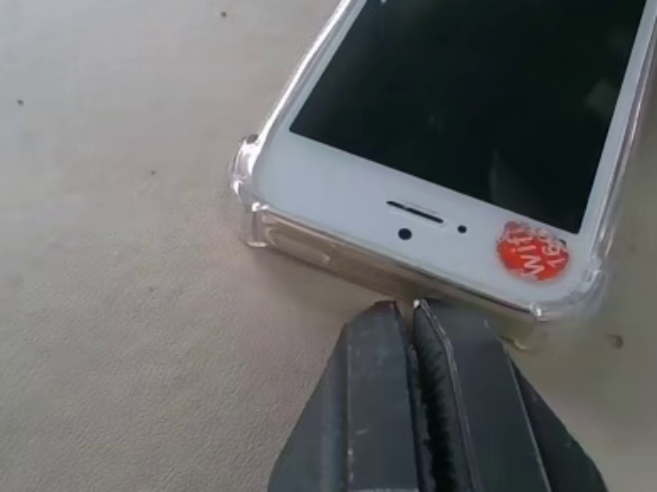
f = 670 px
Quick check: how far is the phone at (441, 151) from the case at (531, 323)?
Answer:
That's roughly 3.3 cm.
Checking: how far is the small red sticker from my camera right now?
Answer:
10.0 cm or so.
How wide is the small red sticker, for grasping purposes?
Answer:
About 1.1 cm across.
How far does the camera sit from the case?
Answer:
I'd estimate 9.7 cm.
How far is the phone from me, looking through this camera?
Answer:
Roughly 11.1 cm.
